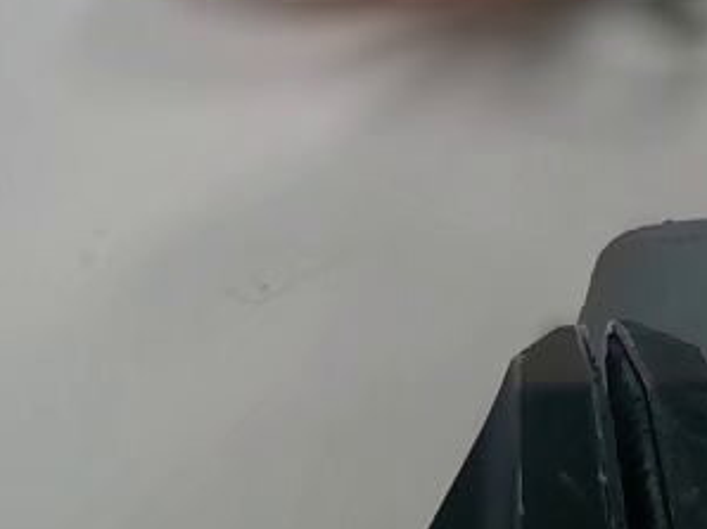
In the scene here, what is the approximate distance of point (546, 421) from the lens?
0.234ft

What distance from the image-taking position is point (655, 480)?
64 mm

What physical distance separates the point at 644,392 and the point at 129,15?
1.164ft

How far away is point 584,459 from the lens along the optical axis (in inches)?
2.65

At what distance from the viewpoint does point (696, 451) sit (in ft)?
0.214

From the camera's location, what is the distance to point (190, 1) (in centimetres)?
38.2

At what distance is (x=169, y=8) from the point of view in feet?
1.261

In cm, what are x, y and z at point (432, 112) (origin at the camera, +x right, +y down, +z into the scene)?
(2.4, -4.6, 28.2)

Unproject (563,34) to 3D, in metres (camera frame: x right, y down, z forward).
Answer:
(0.066, -0.073, 0.289)

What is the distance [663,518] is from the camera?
61mm

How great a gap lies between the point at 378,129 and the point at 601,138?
0.226ft

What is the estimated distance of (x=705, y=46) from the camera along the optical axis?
263mm

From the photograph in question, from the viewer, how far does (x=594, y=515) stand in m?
0.063

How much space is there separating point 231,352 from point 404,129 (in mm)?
88

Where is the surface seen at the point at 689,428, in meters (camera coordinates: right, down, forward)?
(0.025, 0.012, 0.067)
